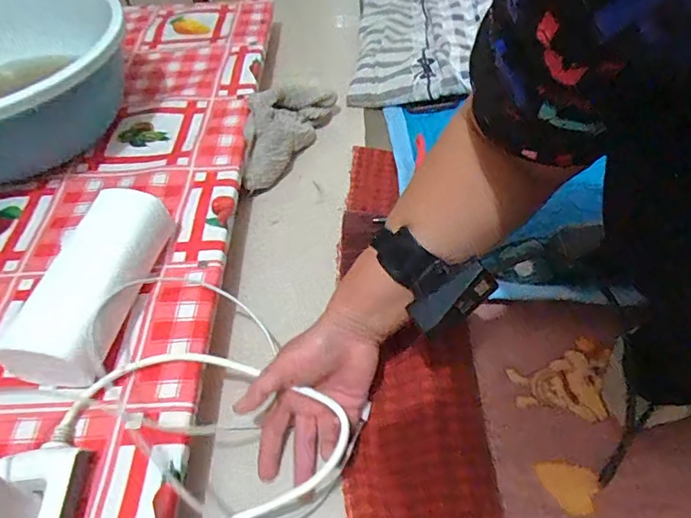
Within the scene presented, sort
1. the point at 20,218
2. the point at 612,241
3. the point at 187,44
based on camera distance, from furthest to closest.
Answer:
1. the point at 187,44
2. the point at 20,218
3. the point at 612,241

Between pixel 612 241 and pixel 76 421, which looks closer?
pixel 76 421

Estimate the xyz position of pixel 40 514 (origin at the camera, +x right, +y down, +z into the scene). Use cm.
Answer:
(-20.4, 17.1, 34.6)

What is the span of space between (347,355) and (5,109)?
0.40 metres

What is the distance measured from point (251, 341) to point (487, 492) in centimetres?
28.6

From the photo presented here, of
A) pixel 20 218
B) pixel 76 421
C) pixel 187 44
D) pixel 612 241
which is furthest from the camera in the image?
pixel 187 44

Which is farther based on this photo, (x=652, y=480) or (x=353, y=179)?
(x=353, y=179)

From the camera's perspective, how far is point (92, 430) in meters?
0.41

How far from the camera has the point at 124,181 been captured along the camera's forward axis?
0.61 metres

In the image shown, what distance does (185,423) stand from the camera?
1.354 ft

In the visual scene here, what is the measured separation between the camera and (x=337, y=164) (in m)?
0.72

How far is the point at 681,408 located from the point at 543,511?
0.17 metres

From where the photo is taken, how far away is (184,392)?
427mm

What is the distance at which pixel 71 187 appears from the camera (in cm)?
61.2

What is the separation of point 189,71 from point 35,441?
1.825ft

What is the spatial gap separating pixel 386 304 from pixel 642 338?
10.49 inches

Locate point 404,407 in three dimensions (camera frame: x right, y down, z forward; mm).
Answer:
(55, 137, 464)

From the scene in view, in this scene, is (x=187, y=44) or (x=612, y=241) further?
(x=187, y=44)

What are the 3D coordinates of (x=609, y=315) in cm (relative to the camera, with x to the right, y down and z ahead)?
(26.5, 5.7, 49.5)

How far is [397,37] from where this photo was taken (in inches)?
33.70

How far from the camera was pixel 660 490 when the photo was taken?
41.4cm

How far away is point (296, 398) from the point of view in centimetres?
44.5

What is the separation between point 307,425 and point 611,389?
0.29 m
